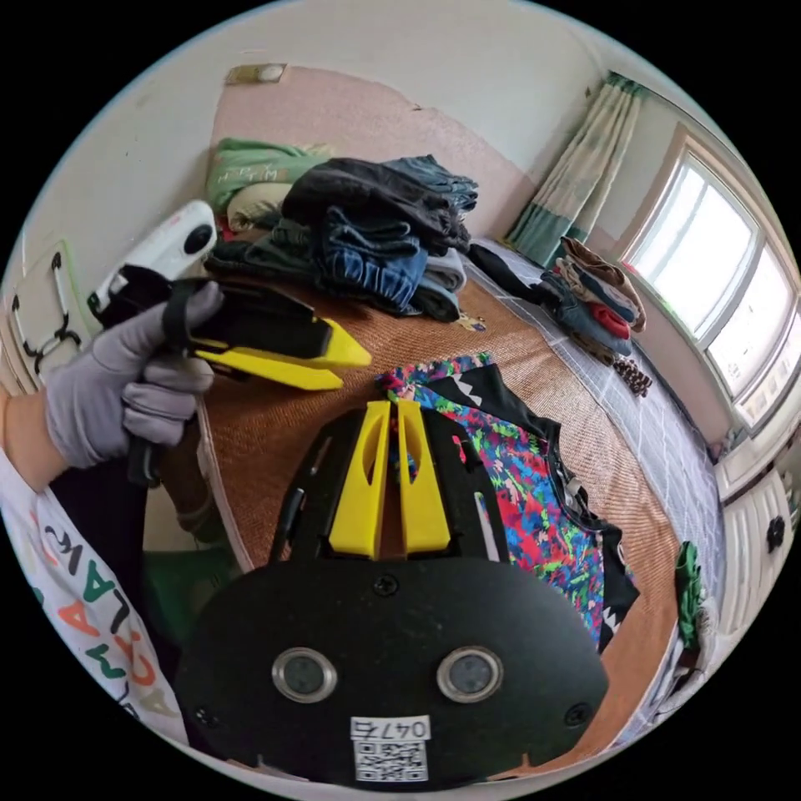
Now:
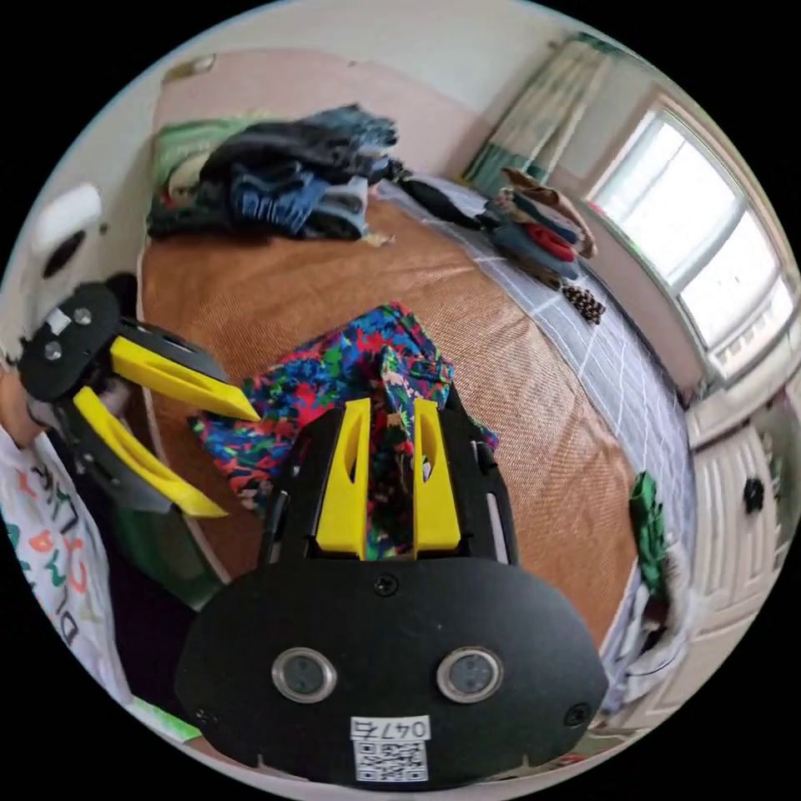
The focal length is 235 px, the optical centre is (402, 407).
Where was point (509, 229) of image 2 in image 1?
[576, 309]
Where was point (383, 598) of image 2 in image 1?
on the gripper
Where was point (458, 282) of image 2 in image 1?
[542, 368]
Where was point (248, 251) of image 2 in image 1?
[344, 323]
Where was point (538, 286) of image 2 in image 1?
[595, 363]
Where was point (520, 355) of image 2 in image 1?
[601, 451]
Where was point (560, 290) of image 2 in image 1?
[612, 365]
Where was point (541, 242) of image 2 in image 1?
[603, 321]
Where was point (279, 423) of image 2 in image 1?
hidden
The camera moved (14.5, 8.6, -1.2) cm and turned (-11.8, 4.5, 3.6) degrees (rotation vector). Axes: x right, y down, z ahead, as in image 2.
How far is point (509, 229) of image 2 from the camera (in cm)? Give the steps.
Same point in image 1: (576, 309)
Lens distortion: too large to triangulate
Depth ≈ 55.5 cm
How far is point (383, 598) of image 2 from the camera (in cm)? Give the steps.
Same point in image 1: it moves with the camera, so can't triangulate
Depth ≈ 4.2 cm
